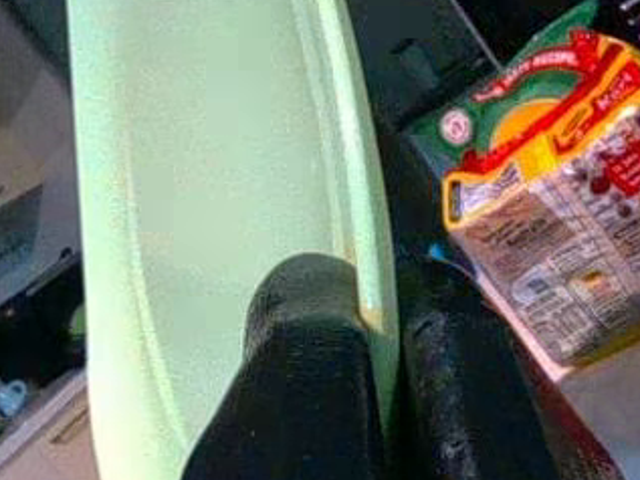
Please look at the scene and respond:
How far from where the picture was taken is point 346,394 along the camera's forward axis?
65mm

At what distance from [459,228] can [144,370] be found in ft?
0.932

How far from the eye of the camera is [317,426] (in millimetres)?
62

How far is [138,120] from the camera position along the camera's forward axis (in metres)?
0.217

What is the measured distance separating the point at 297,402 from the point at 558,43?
50.2 cm

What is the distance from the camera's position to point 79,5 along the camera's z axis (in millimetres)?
221

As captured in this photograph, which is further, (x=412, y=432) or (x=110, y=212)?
(x=110, y=212)

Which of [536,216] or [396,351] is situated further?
[536,216]

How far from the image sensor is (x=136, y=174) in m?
0.222

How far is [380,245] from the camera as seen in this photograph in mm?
79

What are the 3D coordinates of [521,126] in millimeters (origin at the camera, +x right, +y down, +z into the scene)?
(126, -72, 514)

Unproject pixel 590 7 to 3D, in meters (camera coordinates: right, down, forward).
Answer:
(0.171, -0.148, 0.517)

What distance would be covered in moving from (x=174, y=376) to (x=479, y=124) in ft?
1.262

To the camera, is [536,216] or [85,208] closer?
[85,208]

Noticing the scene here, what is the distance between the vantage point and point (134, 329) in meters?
0.225

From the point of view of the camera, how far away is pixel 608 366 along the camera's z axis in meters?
0.460

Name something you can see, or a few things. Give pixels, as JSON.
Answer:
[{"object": "plate", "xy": [192, 152]}]
